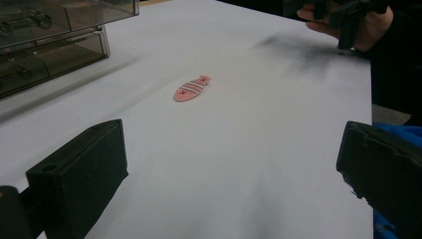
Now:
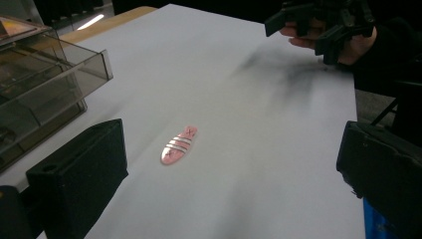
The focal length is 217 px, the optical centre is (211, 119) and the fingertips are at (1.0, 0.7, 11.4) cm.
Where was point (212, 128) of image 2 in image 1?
[225, 81]
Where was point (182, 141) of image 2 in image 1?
[195, 85]
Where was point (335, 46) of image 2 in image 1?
[350, 22]
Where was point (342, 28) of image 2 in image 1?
[357, 3]
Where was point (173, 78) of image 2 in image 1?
[193, 43]
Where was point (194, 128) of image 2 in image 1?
[208, 78]
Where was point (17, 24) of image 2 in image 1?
out of view
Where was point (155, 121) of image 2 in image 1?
[172, 71]
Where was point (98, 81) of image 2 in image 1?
[123, 14]
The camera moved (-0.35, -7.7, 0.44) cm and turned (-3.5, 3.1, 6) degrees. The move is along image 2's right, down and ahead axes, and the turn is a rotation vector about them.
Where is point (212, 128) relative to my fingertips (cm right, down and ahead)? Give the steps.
Match in image 1: (225, 81)
Lens distortion: small
Without the rotation = (225, 81) rotated by (3.5, -3.1, -6) degrees = (209, 67)
Parallax in y = 67 - 128 = -61 px
Pixels from centre = 67 - 119 = -52 px
Depth = (focal length * move down - pixels from centre * move ahead) / parallax = (217 * (-7.7) - (-52) * 0.44) / (-61) = (-1670.9 - (-22.88)) / (-61) = -1648.02 / (-61) = 27.0 cm
Right of the camera = (x - centre x) * depth / focal length = (212 - 211) * 27.0 / 217 = 0.1 cm
Down from the camera = (y - centre y) * depth / focal length = (128 - 119) * 27.0 / 217 = 1.1 cm
From the fingertips = (right, down, depth) - fingertips = (0.1, 1.1, 27.0) - (1.0, 0.7, 11.4) = (-0.9, 0.4, 15.6) cm
Would the fingertips close on that exact spot? no
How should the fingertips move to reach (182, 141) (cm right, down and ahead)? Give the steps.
Match in image 1: (195, 85)
Lens distortion: small
Without the rotation = (195, 85) rotated by (3.5, -3.1, -6) degrees = (179, 74)
Parallax in y = 74 - 141 = -67 px
Pixels from centre = 74 - 119 = -45 px
Depth = (focal length * move down - pixels from centre * move ahead) / parallax = (217 * (-7.7) - (-45) * 0.44) / (-67) = (-1670.9 - (-19.8)) / (-67) = -1651.1 / (-67) = 24.6 cm
Right of the camera = (x - centre x) * depth / focal length = (182 - 211) * 24.6 / 217 = -3.3 cm
Down from the camera = (y - centre y) * depth / focal length = (141 - 119) * 24.6 / 217 = 2.5 cm
From the fingertips = (right, down, depth) - fingertips = (-3.3, 2.5, 24.6) - (1.0, 0.7, 11.4) = (-4.3, 1.8, 13.2) cm
Would the fingertips close on that exact spot? no
